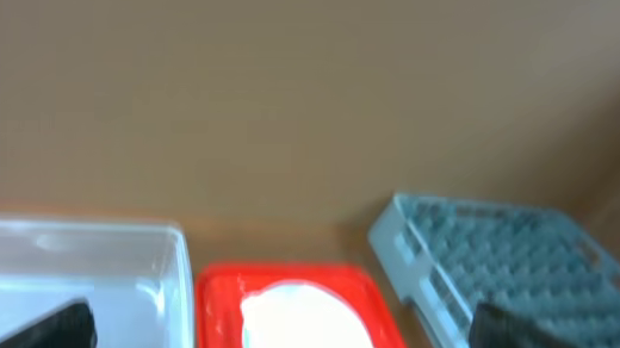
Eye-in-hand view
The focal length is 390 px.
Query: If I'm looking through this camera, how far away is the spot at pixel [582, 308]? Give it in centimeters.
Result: About 68.2 cm.
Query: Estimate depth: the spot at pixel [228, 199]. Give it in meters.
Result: About 0.634 m.
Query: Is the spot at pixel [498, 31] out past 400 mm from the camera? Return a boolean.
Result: True
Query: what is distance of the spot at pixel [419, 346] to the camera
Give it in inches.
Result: About 23.6 in.
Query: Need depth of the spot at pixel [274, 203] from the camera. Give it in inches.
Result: About 26.2 in.
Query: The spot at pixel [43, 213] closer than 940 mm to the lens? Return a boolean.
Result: True
